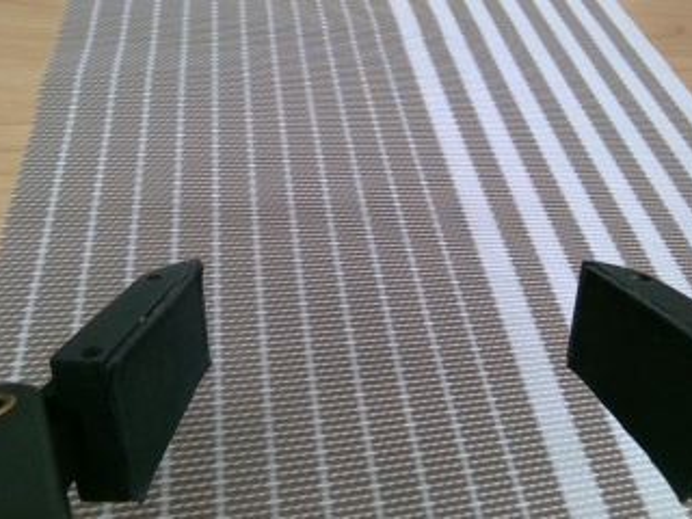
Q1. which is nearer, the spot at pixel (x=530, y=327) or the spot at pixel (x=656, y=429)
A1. spot at pixel (x=656, y=429)

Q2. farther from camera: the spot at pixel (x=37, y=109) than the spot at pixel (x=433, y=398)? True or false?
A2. true

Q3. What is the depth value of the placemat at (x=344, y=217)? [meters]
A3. 0.164

